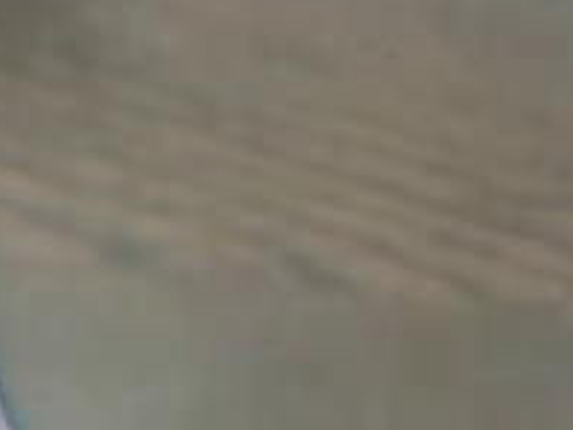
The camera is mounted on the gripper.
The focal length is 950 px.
Compute the depth of the spot at (36, 250) in camera coordinates. I need it in cm. Tell me briefly.
=> Around 32.9 cm.
Identify the one closer to the camera: the spot at (413, 372) or the spot at (24, 42). Tell me briefly.
=> Closer: the spot at (24, 42)
What distance is the spot at (331, 352) from the camera at, in cm? Answer in a sentence.
=> It's about 39.6 cm away.
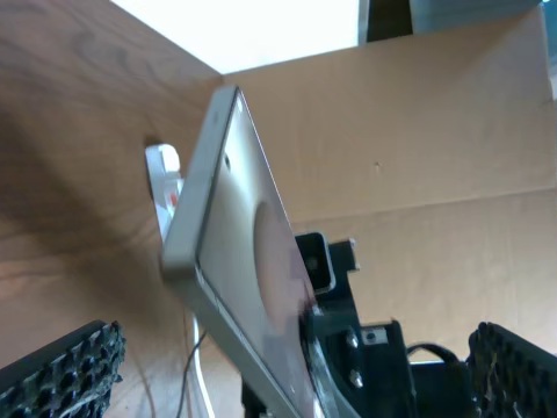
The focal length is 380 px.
Compute the depth of the spot at (304, 44) in camera coordinates. I need it in cm. Tell me briefly.
=> Around 86.2 cm.
Identify the one closer to the camera: the spot at (135, 352) or the spot at (55, 382). Tell me briefly.
=> Closer: the spot at (55, 382)
What distance is the spot at (108, 80) from the camera at, in cm? Answer in a sentence.
=> It's about 52.6 cm away.
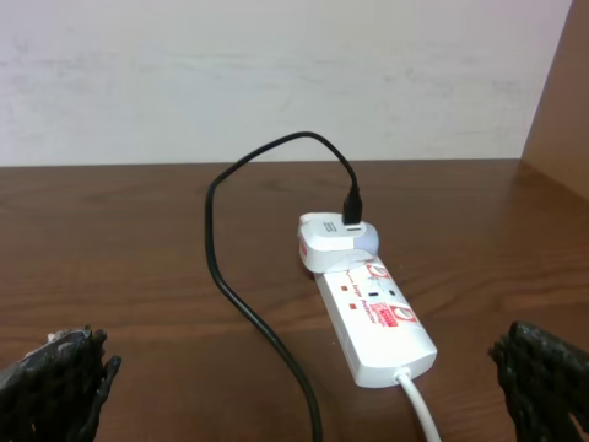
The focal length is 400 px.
Compute the depth of the spot at (276, 62) in camera coordinates. I need it in cm. Tell me briefly.
=> Around 55.5 cm.
Identify the one closer to the camera: the spot at (479, 178) or the spot at (430, 349). Tell me briefly.
=> Closer: the spot at (430, 349)
What distance is the spot at (576, 354) from the camera at, in cm? Answer in a sentence.
=> It's about 7.5 cm away.
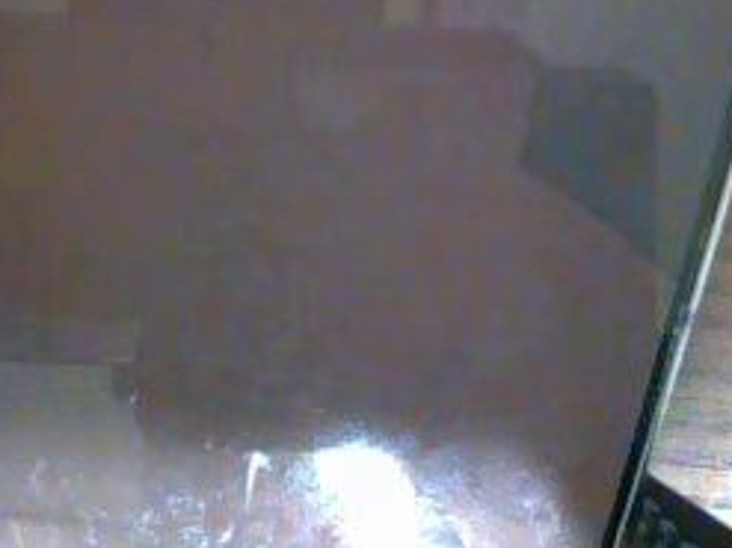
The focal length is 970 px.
Compute the depth of the spot at (191, 122) in camera coordinates. I need it in cm. Tell me briefly.
=> Around 7.8 cm.
What distance is the spot at (671, 205) from the camera at, in cm? Answer in a sentence.
=> It's about 8.9 cm away.
